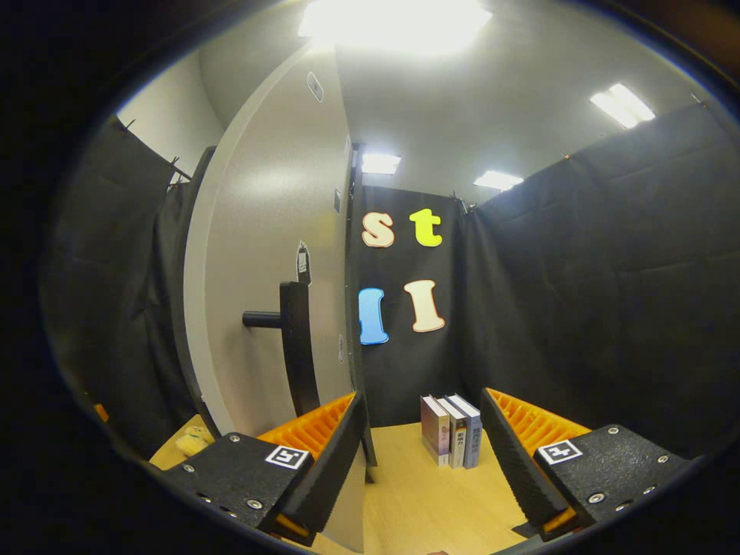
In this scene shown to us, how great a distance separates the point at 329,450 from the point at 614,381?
0.896 metres

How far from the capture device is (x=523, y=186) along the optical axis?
956 millimetres

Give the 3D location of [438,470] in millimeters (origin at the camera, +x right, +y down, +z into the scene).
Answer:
(154, 625, 482)

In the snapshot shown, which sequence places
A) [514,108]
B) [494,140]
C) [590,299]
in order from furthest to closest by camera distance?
[494,140] > [514,108] > [590,299]

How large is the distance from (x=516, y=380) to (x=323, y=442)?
1091mm

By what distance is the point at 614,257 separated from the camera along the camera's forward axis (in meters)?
0.497

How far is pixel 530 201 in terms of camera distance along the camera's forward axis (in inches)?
35.85

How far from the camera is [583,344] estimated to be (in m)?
0.594

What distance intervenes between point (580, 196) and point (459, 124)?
1836mm

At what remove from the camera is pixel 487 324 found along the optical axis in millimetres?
1095

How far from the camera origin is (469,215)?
141.6 cm

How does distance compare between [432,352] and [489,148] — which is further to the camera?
[489,148]

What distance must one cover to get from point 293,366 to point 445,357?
3.778ft

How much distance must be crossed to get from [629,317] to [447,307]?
88.4 centimetres

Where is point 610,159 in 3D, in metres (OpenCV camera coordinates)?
(0.819, -0.507, 0.463)

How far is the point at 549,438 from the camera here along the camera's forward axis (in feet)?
0.202

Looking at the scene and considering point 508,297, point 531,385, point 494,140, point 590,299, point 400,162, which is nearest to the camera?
point 590,299

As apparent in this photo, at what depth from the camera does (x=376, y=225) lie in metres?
1.341

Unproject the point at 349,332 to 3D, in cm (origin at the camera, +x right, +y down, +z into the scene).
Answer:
(-3.9, 11.2, 43.8)

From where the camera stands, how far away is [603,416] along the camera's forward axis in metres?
0.409

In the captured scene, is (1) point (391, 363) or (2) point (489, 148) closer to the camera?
(1) point (391, 363)

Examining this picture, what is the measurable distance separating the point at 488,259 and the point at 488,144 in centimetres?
182.5

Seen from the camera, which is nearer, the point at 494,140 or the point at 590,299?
the point at 590,299
